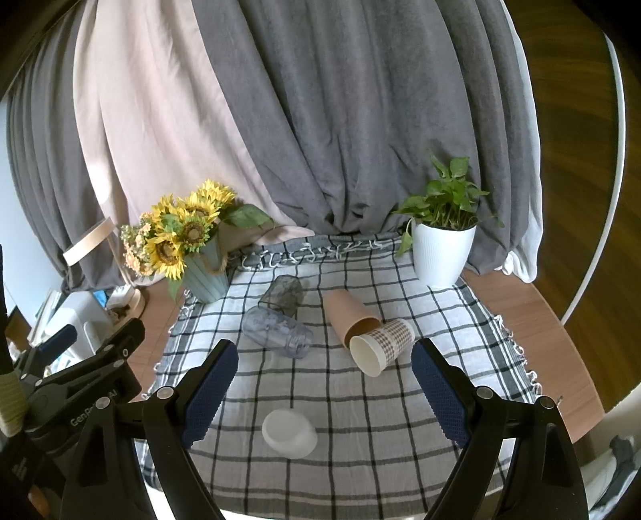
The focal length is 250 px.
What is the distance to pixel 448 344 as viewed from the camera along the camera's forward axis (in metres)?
0.390

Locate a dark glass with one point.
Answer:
(283, 293)

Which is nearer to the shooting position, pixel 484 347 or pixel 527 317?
pixel 484 347

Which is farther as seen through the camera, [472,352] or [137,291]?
[137,291]

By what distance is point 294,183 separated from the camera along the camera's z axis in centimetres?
54.3

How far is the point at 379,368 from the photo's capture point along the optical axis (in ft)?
1.097

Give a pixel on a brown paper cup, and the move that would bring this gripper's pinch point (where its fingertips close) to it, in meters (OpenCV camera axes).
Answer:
(351,313), offset (0.044, 0.027, 0.271)

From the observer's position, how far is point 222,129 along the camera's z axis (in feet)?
1.622

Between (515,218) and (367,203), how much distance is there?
0.350m

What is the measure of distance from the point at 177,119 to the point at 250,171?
245 millimetres

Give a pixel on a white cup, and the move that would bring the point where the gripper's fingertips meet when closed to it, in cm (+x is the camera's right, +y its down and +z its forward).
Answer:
(289,433), offset (-4.2, 16.0, 12.6)

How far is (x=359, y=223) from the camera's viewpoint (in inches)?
25.45

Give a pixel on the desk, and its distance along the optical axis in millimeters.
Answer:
[520, 316], 399 millimeters

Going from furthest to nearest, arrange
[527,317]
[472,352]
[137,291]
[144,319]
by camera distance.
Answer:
[137,291] > [144,319] > [527,317] > [472,352]

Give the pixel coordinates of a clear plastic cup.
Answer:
(278, 332)

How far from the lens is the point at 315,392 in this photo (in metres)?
0.362

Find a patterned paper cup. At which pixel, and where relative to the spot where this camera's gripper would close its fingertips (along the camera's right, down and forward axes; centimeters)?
(380,346), offset (8.2, 6.9, 21.3)

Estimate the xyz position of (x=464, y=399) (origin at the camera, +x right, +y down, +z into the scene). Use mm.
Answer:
(47, 42, 65)

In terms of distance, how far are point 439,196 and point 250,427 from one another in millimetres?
532

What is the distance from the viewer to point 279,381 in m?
0.385

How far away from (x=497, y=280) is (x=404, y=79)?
0.511m

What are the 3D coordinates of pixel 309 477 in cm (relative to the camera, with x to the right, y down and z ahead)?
(-1.9, 27.6, 25.0)

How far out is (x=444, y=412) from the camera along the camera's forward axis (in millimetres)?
72
